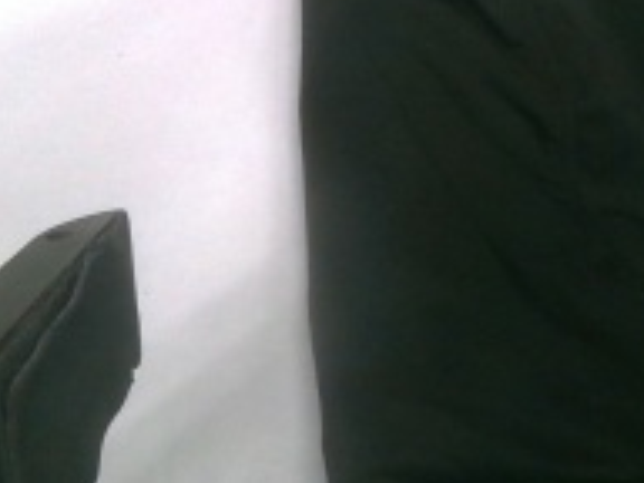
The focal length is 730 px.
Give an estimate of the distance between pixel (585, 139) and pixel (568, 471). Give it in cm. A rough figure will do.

8 centimetres

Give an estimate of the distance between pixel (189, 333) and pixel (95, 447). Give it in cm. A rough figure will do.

6 centimetres

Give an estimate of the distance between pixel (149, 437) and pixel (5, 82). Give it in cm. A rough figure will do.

9 centimetres

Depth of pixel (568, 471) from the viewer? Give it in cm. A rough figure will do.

14 centimetres

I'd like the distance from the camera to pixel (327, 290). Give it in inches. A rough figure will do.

6 inches

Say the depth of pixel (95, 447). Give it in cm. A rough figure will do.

8 centimetres

